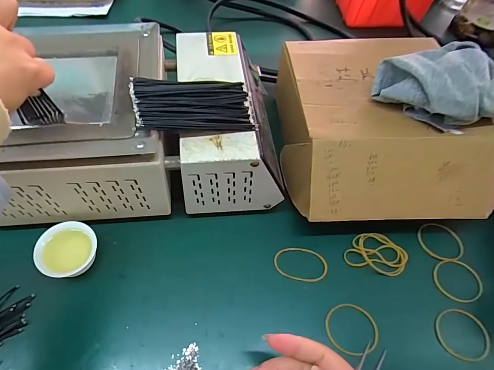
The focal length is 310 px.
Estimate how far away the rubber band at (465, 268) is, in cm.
30.4
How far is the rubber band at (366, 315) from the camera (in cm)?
27.9
